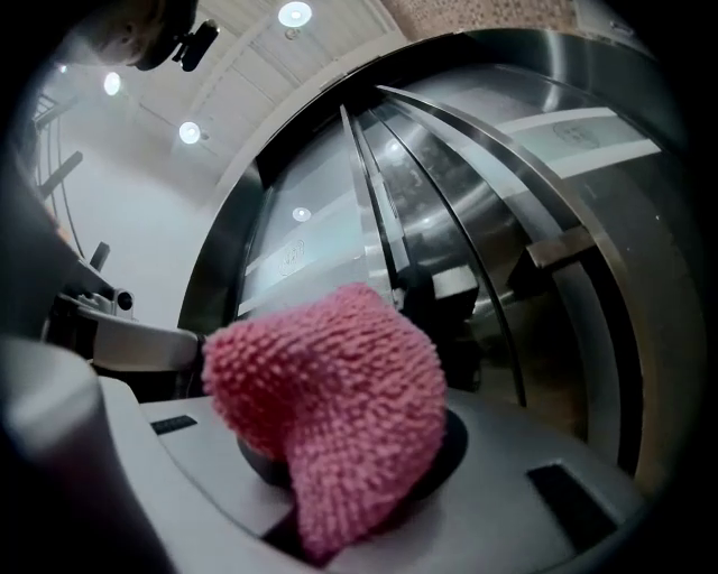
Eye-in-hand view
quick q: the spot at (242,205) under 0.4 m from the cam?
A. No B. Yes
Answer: A
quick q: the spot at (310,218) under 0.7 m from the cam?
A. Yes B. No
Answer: A
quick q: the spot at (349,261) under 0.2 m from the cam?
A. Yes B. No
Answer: B
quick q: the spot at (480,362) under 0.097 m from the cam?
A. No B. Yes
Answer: A
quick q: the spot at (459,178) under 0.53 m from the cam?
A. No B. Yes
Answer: B
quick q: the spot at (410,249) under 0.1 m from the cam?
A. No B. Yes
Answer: A
